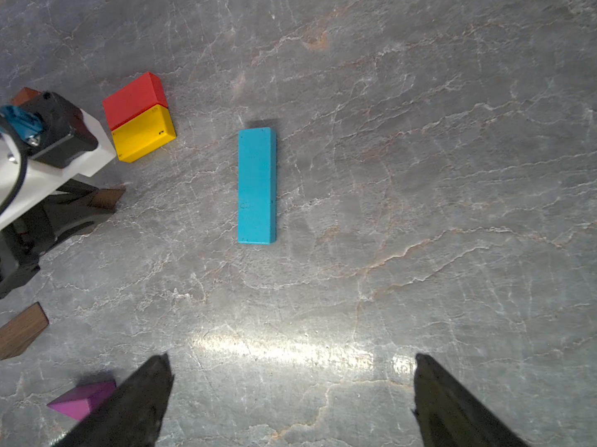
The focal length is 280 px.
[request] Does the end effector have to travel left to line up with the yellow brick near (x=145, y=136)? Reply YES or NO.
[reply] YES.
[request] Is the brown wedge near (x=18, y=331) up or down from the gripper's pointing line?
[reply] Down.
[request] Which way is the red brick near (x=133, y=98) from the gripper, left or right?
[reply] Left.
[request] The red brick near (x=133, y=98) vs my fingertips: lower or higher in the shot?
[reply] Higher.
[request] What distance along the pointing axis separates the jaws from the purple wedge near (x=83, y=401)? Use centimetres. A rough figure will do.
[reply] 10 centimetres.
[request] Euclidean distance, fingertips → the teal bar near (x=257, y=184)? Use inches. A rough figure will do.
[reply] 6 inches.
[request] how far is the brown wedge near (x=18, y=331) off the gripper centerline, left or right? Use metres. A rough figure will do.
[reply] Left: 0.30 metres.
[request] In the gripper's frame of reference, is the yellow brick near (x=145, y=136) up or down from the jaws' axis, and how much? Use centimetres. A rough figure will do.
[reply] Up: 4 centimetres.
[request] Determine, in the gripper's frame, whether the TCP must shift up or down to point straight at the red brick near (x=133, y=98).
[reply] Up.
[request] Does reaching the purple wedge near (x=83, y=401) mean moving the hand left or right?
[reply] Left.
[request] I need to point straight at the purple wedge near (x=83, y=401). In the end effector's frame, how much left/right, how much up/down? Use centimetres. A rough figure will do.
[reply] Left: 19 centimetres / down: 18 centimetres.
